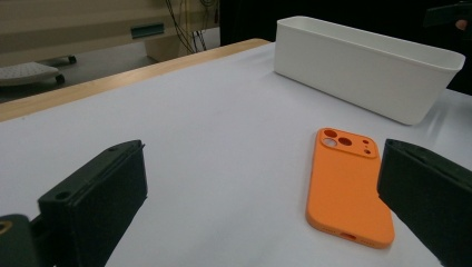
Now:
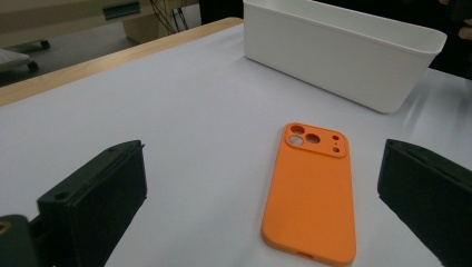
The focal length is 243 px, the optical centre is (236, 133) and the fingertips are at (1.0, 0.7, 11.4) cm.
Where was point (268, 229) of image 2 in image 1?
[314, 212]
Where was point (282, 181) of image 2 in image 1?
[321, 175]
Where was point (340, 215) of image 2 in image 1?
[377, 204]
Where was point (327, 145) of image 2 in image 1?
[359, 147]
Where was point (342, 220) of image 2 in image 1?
[379, 209]
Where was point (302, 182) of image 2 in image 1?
[339, 176]
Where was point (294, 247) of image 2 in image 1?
[339, 228]
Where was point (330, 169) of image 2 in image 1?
[364, 167]
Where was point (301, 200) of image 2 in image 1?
[340, 191]
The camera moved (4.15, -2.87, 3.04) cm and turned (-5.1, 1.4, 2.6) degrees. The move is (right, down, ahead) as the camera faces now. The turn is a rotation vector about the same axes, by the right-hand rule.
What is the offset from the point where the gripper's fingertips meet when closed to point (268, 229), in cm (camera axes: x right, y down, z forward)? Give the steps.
In image 1: (314, 212)
Lens distortion: small
Corrected for the turn = (314, 212) rotated by (5.1, -1.4, -2.6) degrees = (309, 185)
Parallax in y = 185 − 229 = -44 px
Pixels from centre = 185 − 133 = 52 px
Depth = (focal length × move down − pixels from centre × move ahead) / parallax = (243 × (-2.87) − 52 × 3.04) / (-44) = (-697.41 − 158.08) / (-44) = -855.49 / (-44) = 19.4 cm
Right of the camera = (x − centre x) × depth / focal length = (268 − 236) × 19.4 / 243 = 2.6 cm
Down from the camera = (y − centre y) × depth / focal length = (229 − 133) × 19.4 / 243 = 7.7 cm
Offset = (right, down, depth) − fingertips = (2.6, 7.7, 19.4) − (1.0, 0.7, 11.4) = (1.6, 7.0, 8.0) cm
Would closing now pinch that exact spot? no
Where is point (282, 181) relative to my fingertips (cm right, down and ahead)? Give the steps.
In image 1: (321, 175)
Lens distortion: small
Corrected for the turn = (321, 175) rotated by (5.1, -1.4, -2.6) degrees = (315, 149)
Parallax in x = 315 − 282 = 33 px
Pixels from centre = 315 − 236 = 79 px
Depth = (focal length × move right − pixels from centre × move ahead) / parallax = (243 × 4.15 − 79 × 3.04) / 33 = (1008.45 − 240.16) / 33 = 768.29 / 33 = 23.3 cm
Right of the camera = (x − centre x) × depth / focal length = (282 − 236) × 23.3 / 243 = 4.4 cm
Down from the camera = (y − centre y) × depth / focal length = (181 − 133) × 23.3 / 243 = 4.6 cm
Offset = (right, down, depth) − fingertips = (4.4, 4.6, 23.3) − (1.0, 0.7, 11.4) = (3.4, 3.9, 11.9) cm
Would closing now pinch that exact spot? no
